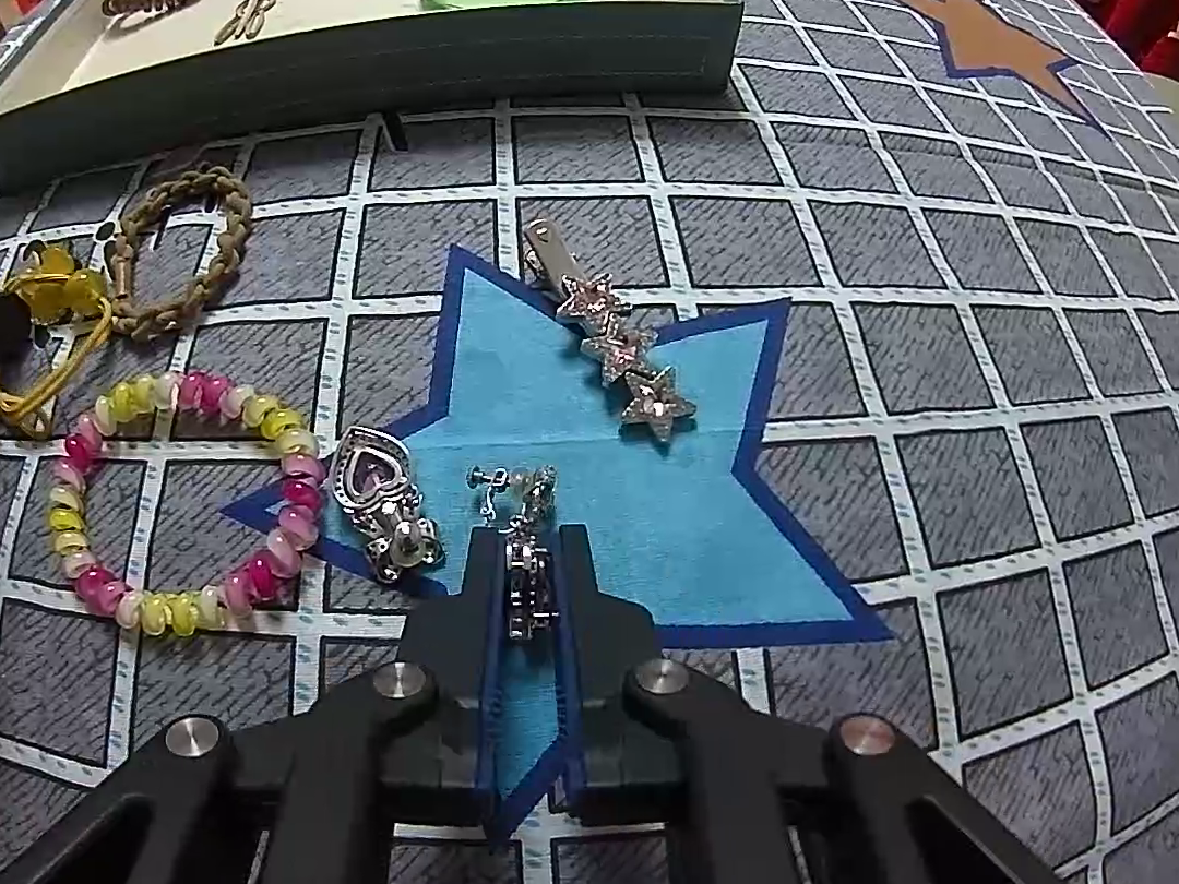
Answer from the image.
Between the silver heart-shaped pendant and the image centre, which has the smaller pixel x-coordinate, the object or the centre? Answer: the object
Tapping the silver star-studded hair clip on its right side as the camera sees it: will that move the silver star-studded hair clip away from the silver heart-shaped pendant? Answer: no
